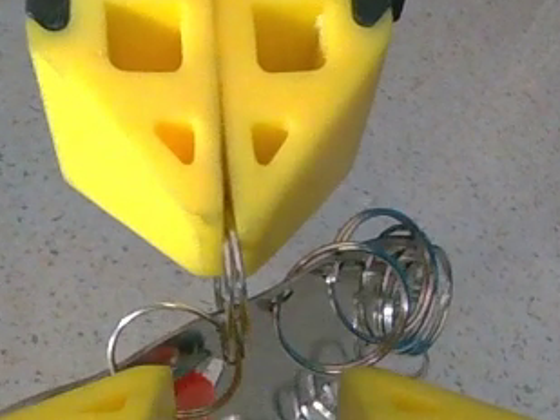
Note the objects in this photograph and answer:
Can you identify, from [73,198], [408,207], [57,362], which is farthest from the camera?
[408,207]

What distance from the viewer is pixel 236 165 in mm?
91

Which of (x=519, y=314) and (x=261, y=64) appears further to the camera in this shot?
(x=519, y=314)

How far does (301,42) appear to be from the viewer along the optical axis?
10.1cm

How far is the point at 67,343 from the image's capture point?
31.8 centimetres

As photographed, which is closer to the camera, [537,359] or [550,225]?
[537,359]

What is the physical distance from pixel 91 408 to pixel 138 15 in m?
0.050

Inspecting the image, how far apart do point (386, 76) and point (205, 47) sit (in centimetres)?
44.5

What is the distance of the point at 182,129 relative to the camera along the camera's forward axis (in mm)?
91

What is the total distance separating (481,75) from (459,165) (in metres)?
0.119

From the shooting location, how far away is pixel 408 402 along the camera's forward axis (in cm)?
8.2

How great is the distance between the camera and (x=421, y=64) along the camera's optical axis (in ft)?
1.798

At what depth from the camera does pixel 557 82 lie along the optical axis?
1.925ft

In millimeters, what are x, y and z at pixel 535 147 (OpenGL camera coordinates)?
(184, 46, -518)

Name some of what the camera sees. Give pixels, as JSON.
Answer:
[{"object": "thin silvery keyring", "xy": [388, 283]}]

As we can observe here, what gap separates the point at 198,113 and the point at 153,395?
3.5cm

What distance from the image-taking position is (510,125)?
0.526 metres

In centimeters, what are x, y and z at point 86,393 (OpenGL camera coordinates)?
(-2.2, -2.1, -8.3)
